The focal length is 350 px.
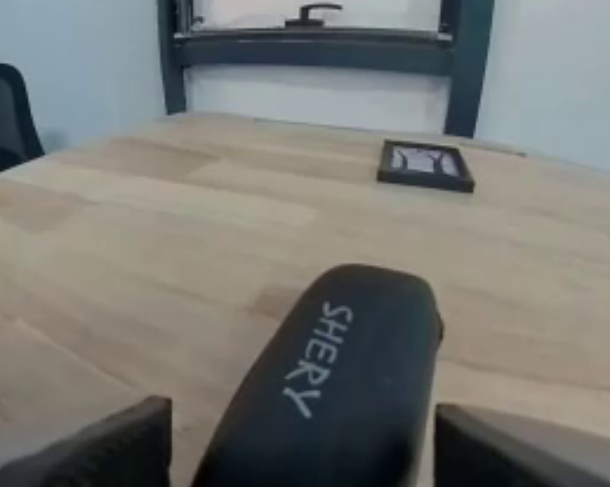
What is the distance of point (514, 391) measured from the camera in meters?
0.164

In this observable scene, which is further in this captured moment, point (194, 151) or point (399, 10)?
point (399, 10)

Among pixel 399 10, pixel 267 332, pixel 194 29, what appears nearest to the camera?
pixel 267 332

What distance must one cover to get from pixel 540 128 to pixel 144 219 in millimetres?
976

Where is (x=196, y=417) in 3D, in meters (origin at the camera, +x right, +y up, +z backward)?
(-0.050, -0.081, -0.152)

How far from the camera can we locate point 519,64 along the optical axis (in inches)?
30.47

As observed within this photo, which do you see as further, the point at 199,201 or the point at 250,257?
the point at 199,201

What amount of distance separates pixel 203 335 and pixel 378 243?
160mm

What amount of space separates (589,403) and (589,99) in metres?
0.949

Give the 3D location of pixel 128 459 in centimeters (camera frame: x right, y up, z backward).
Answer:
(-4.7, -5.8, -8.1)

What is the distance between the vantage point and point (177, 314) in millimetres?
213

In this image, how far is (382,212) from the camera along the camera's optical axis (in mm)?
343

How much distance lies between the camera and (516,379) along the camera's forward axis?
170mm

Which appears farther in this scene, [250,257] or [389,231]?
[389,231]

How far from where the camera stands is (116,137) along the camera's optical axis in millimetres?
609

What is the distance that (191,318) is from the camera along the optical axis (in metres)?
0.210

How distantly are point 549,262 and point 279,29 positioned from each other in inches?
38.25

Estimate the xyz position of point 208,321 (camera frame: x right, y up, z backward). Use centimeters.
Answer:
(-5.8, -4.7, -20.9)

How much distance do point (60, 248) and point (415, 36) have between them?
2.978ft

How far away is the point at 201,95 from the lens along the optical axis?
1156mm

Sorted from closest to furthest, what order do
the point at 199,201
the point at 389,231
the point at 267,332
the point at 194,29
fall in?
1. the point at 267,332
2. the point at 389,231
3. the point at 199,201
4. the point at 194,29

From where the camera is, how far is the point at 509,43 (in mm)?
757

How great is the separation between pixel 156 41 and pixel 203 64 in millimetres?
175
